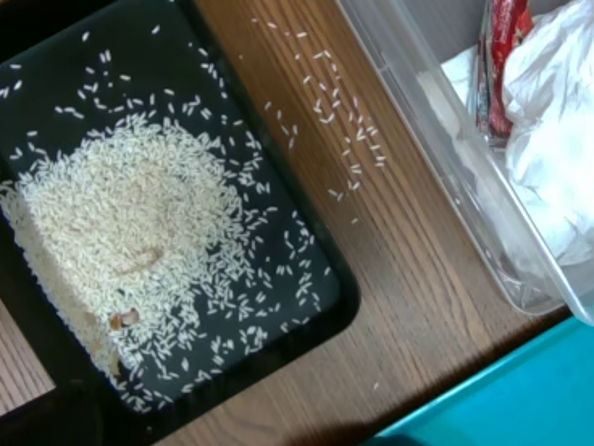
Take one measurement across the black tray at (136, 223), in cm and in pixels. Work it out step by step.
Real span ~ 28.7 cm
Endpoints: (6, 1), (236, 393)
Span in the image = sqrt((236 - 6)**2 + (393 - 1)**2) = 454 px
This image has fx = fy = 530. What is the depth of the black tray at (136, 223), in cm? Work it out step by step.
Distance from the camera = focal length * real span / span in the image = 530 * 28.7 / 454 = 33.5 cm
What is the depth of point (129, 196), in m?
0.344
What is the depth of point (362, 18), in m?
0.354
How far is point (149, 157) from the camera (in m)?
0.345
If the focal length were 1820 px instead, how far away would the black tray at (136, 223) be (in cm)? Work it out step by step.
Distance from the camera = focal length * real span / span in the image = 1820 * 28.7 / 454 = 115.1 cm
